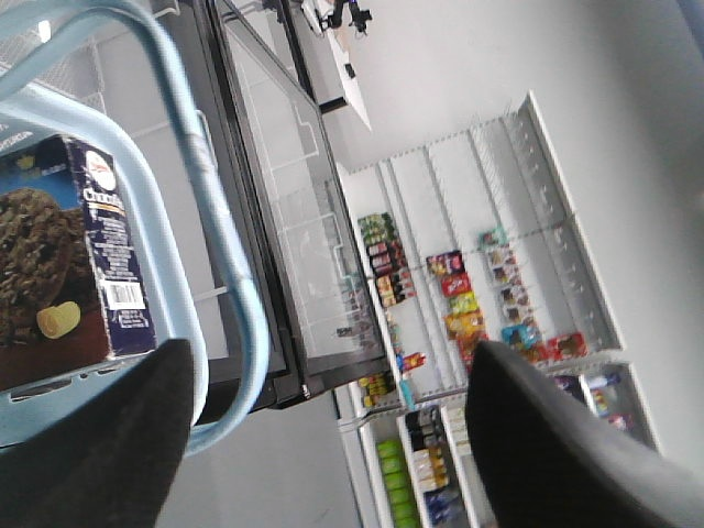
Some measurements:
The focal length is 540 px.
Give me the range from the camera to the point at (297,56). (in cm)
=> 199.9 cm.
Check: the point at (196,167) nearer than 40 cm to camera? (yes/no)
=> Yes.
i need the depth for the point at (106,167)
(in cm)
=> 30.7 cm.
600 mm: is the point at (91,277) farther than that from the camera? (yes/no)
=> No.
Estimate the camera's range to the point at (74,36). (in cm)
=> 23.5 cm.
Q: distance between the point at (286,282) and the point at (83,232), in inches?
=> 30.3 in.
